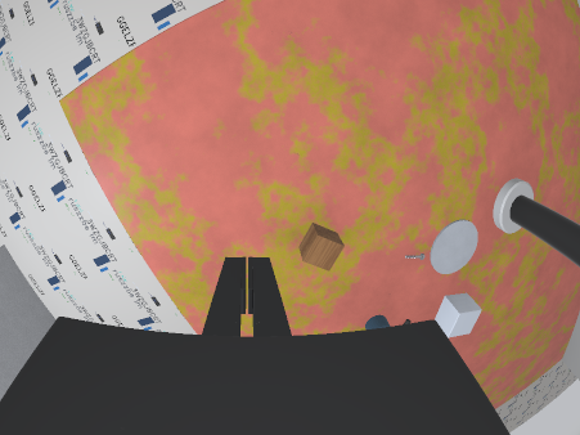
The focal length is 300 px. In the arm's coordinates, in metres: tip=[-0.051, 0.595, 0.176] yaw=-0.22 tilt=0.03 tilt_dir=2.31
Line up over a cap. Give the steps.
Cap: pixel (377, 322)
Where the gripper would land: (253, 153)
Offset right in the picture: about 0.197 m
Offset up in the picture: about -0.255 m
Picture right, in the arm's axes = (cos(yaw), sin(yaw)) = (cos(-0.22), sin(-0.22)) = (0.976, -0.218)
Picture up, in the arm's axes = (-sin(yaw), cos(yaw)) = (0.218, 0.976)
Move = offset right * picture right + offset up * picture up = 0.197 * (0.976, -0.218) + (-0.255) * (0.218, 0.976) = (0.137, -0.292) m
Goal = tip + move = (-0.051, 0.595) + (0.137, -0.292) = (0.086, 0.303) m
Length of the move = sqrt(0.137^2 + (-0.292)^2) = 0.323 m
Lined up before moving (within 0.02 m)? 0.323 >= 0.02, so no
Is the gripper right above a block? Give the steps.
Block: pixel (320, 246)
Where the gripper would land: (253, 153)
Offset right in the picture: about 0.082 m
Offset up in the picture: about -0.102 m
Picture right, in the arm's axes = (cos(yaw), sin(yaw)) = (cos(-0.22), sin(-0.22)) = (0.976, -0.218)
Picture up, in the arm's axes = (-sin(yaw), cos(yaw)) = (0.218, 0.976)
Move = offset right * picture right + offset up * picture up = 0.082 * (0.976, -0.218) + (-0.102) * (0.218, 0.976) = (0.058, -0.117) m
Goal = tip + move = (-0.051, 0.595) + (0.058, -0.117) = (0.007, 0.478) m
Length of the move = sqrt(0.058^2 + (-0.117)^2) = 0.131 m
Lined up (within 0.02 m)? 0.131 >= 0.02, so no
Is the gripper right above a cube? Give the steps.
Cube: pixel (458, 314)
Where the gripper would land: (253, 153)
Offset right in the picture: about 0.329 m
Offset up in the picture: about -0.232 m
Picture right, in the arm's axes = (cos(yaw), sin(yaw)) = (cos(-0.22), sin(-0.22)) = (0.976, -0.218)
Picture up, in the arm's axes = (-sin(yaw), cos(yaw)) = (0.218, 0.976)
Move = offset right * picture right + offset up * picture up = 0.329 * (0.976, -0.218) + (-0.232) * (0.218, 0.976) = (0.271, -0.298) m
Goal = tip + move = (-0.051, 0.595) + (0.271, -0.298) = (0.220, 0.297) m
Length of the move = sqrt(0.271^2 + (-0.298)^2) = 0.403 m
Lined up (within 0.02 m)? 0.403 >= 0.02, so no
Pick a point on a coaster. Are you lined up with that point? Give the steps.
Coaster: pixel (454, 246)
Where the gripper would land: (253, 153)
Offset right in the picture: about 0.312 m
Offset up in the picture: about -0.132 m
Picture right, in the arm's axes = (cos(yaw), sin(yaw)) = (cos(-0.22), sin(-0.22)) = (0.976, -0.218)
Picture up, in the arm's axes = (-sin(yaw), cos(yaw)) = (0.218, 0.976)
Move = offset right * picture right + offset up * picture up = 0.312 * (0.976, -0.218) + (-0.132) * (0.218, 0.976) = (0.276, -0.197) m
Goal = tip + move = (-0.051, 0.595) + (0.276, -0.197) = (0.225, 0.398) m
Length of the move = sqrt(0.276^2 + (-0.197)^2) = 0.339 m
Lined up (within 0.02 m)? 0.339 >= 0.02, so no
